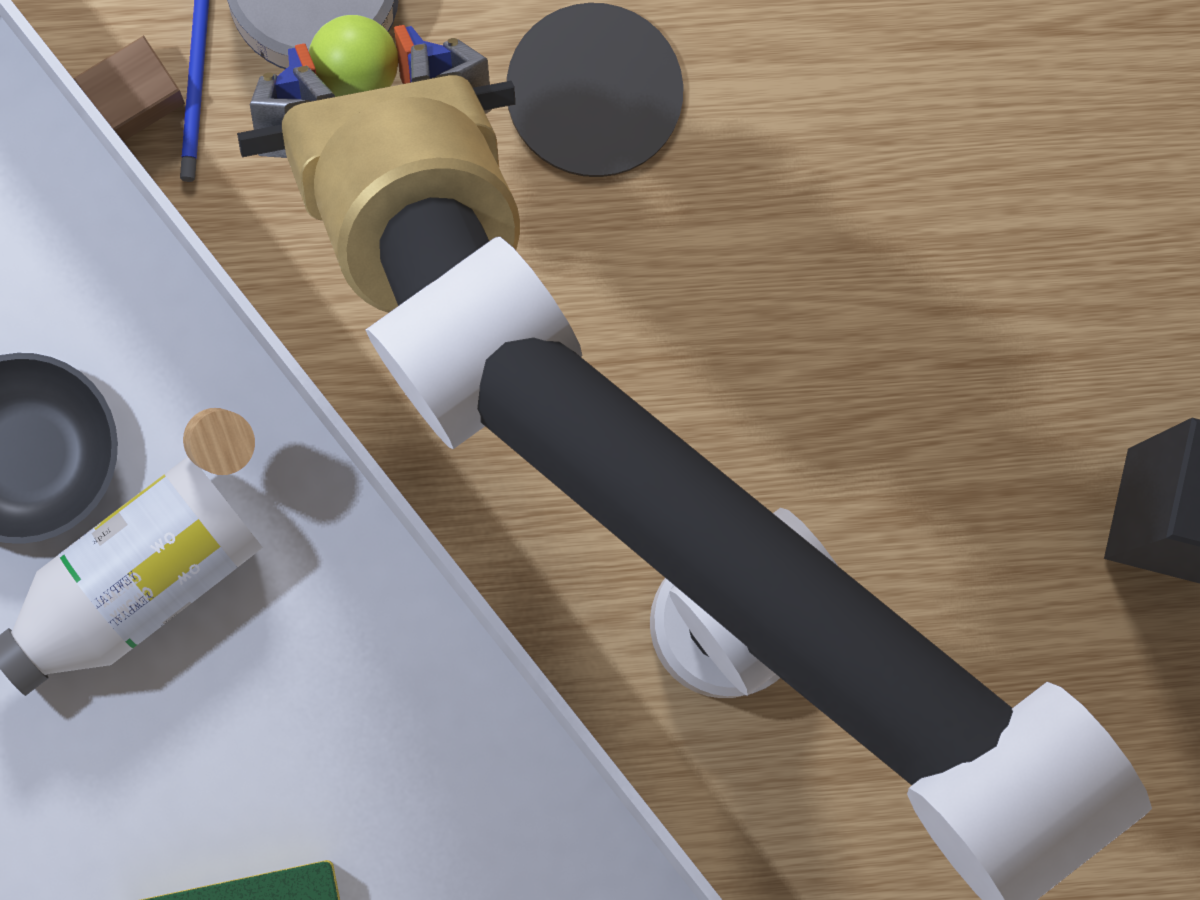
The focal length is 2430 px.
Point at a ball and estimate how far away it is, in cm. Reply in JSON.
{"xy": [354, 55], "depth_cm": 105.6}
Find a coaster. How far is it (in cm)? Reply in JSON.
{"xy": [595, 89], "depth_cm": 121.7}
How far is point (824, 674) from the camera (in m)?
0.83
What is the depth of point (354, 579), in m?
1.18
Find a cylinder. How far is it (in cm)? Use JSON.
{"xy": [219, 441], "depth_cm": 111.0}
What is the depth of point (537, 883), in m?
1.16
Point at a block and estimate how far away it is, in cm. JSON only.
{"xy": [131, 88], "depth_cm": 117.9}
